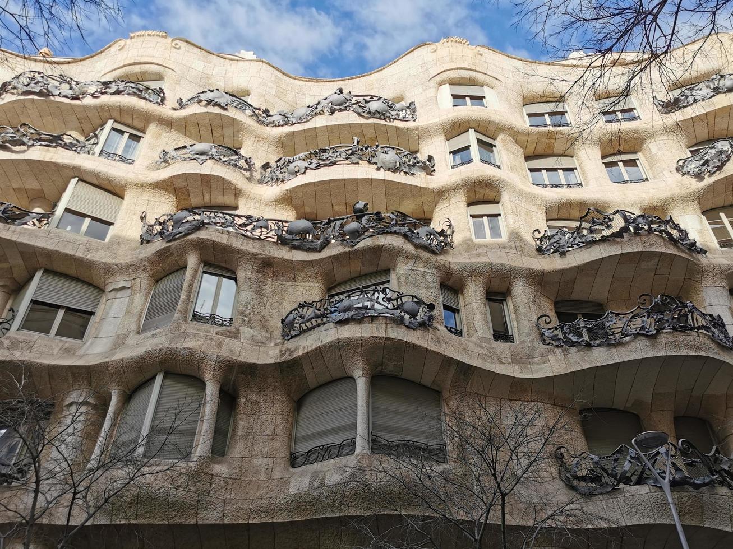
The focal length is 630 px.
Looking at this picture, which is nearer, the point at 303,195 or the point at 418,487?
the point at 418,487

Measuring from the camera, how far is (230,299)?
1403 centimetres

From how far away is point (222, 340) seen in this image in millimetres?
12609

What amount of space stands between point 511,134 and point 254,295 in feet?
31.5

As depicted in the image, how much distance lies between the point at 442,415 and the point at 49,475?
6.82 metres

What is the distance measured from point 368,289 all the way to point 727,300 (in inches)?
319

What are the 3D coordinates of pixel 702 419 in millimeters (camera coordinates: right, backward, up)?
(7028, -13242, -3045)

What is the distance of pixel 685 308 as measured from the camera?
12922 mm

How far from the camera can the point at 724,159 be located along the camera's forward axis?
54.3ft

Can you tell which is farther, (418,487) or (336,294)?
(336,294)

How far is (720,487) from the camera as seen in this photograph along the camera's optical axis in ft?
34.8

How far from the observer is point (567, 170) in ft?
61.9

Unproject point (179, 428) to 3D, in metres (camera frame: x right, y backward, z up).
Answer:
(-3.42, -11.59, -2.82)

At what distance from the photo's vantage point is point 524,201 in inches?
659

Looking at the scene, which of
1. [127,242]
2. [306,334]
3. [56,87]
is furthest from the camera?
[56,87]

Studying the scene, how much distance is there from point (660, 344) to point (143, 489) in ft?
32.3

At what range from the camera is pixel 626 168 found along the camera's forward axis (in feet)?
61.2

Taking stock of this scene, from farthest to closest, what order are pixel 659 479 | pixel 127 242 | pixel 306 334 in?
pixel 127 242
pixel 306 334
pixel 659 479

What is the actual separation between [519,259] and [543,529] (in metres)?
6.47

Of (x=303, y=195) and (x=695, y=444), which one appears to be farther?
(x=303, y=195)

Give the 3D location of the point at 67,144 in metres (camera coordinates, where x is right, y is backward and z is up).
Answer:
(-7.94, -16.81, 3.45)

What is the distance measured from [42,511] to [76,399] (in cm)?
436

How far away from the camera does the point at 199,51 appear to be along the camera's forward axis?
2206 cm
